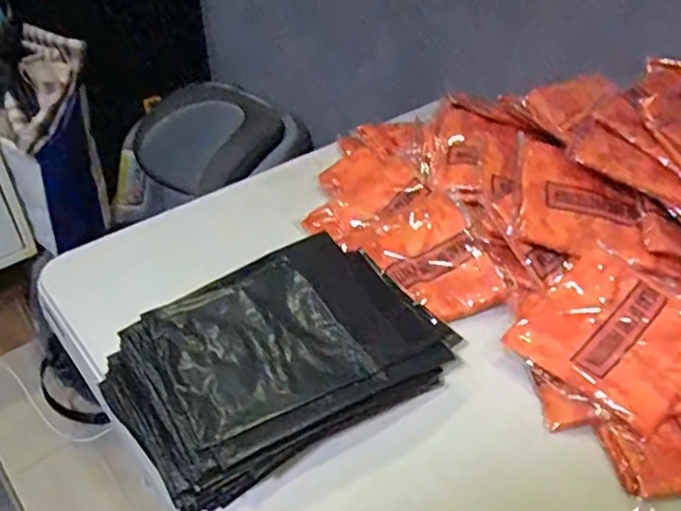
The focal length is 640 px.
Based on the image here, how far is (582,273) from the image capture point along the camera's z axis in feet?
1.736

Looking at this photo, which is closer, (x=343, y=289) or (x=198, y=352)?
(x=198, y=352)

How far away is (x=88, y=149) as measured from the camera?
4.263 feet

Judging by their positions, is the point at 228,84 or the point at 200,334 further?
the point at 228,84

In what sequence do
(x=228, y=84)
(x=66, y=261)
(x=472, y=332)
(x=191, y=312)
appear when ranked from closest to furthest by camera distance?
(x=191, y=312), (x=472, y=332), (x=66, y=261), (x=228, y=84)

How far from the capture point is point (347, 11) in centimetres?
116.1

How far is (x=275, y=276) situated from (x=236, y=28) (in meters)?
0.818

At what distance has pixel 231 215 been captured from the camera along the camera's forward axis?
2.372 ft

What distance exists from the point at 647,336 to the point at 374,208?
0.901 ft

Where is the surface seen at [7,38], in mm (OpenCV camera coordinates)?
(-681, -445, 1298)

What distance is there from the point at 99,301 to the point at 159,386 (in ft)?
0.925

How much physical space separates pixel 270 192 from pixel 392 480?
0.385m

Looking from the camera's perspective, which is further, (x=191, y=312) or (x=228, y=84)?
(x=228, y=84)

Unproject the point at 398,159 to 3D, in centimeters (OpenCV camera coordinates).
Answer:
(6.1, -10.2, 67.4)

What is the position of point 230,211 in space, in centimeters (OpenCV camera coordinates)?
(-12.5, -5.0, 72.2)

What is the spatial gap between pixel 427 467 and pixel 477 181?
0.276m

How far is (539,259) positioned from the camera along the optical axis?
0.560 metres

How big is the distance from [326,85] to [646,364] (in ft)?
2.927

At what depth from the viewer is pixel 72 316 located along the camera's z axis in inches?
26.68

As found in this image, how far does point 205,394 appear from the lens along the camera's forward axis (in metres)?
0.444

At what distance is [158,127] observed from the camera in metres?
1.302

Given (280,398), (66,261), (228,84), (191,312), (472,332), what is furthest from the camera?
(228,84)

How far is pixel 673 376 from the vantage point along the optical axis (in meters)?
0.475
